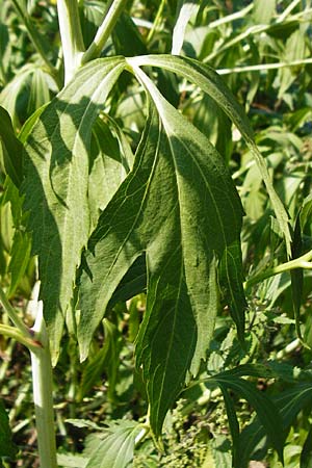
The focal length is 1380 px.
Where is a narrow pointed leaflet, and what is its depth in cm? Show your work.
Position in the image: (169, 251)
Edges: (156, 88), (156, 435)
Size in the image = 435 - 88 = 347 px
True size: about 13.5 cm
Distance from the camera = focal length * true size / size in the image = 1380 * 13.5 / 347 = 53.7 cm
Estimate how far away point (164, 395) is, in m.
0.542
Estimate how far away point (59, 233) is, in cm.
54.1
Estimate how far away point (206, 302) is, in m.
0.539
